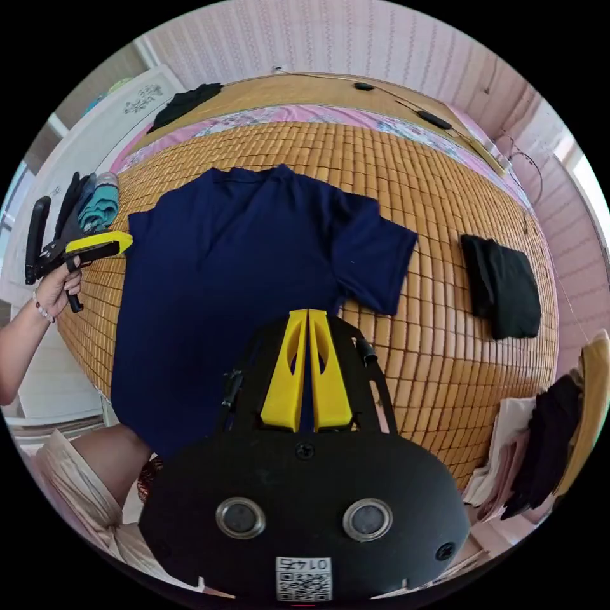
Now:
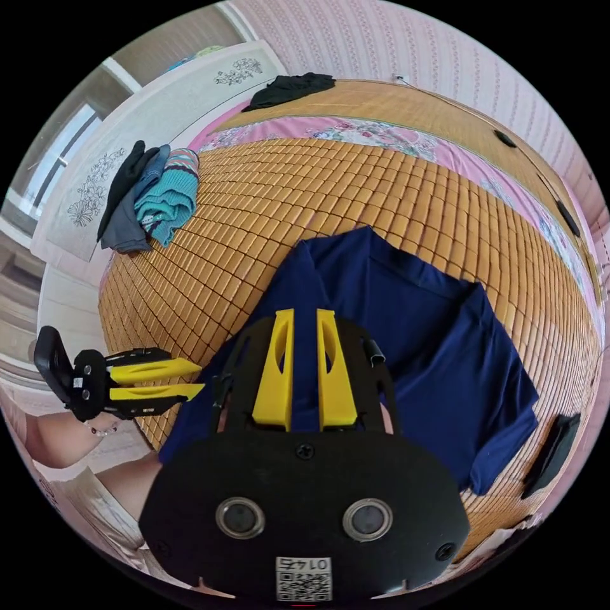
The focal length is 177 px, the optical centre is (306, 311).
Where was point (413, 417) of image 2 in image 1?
[247, 246]
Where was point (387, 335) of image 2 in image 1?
[221, 211]
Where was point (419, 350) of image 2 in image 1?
[241, 210]
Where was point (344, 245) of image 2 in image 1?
[195, 183]
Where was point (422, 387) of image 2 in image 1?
[247, 226]
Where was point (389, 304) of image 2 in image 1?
[221, 197]
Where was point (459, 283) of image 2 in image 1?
[268, 170]
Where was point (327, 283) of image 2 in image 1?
[188, 203]
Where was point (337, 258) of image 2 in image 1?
[192, 190]
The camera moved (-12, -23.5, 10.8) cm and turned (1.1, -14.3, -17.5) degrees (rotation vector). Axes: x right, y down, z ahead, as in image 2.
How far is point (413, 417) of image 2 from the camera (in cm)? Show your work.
In image 1: (247, 246)
Lens distortion: too large to triangulate
Depth by eye ≈ 16.5 cm
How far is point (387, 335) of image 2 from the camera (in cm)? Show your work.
In image 1: (221, 211)
Lens distortion: too large to triangulate
Depth by eye ≈ 19.7 cm
